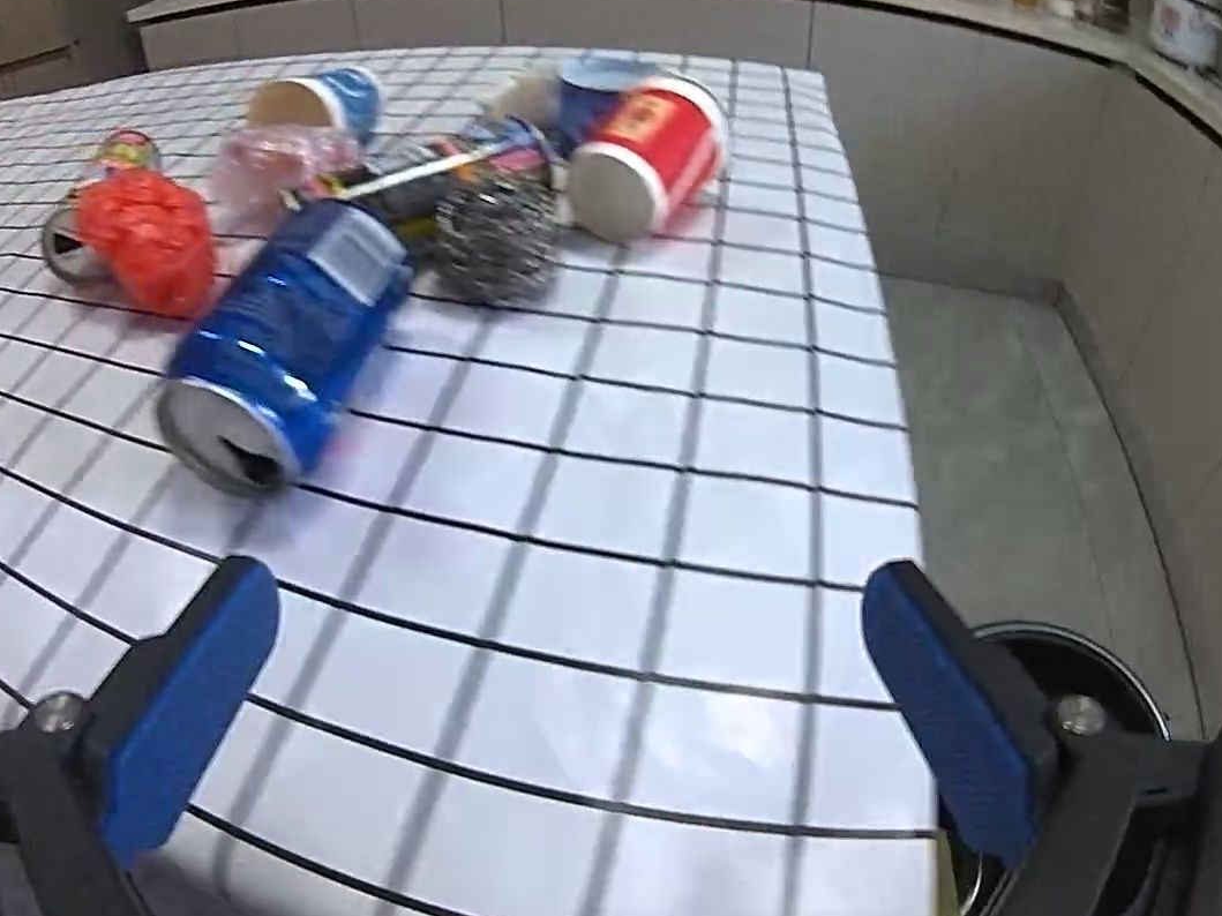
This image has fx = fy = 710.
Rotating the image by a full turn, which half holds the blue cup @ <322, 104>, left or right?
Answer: left
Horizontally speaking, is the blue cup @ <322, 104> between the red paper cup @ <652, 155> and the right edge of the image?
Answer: no
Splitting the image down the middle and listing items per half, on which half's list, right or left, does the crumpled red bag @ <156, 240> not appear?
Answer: right
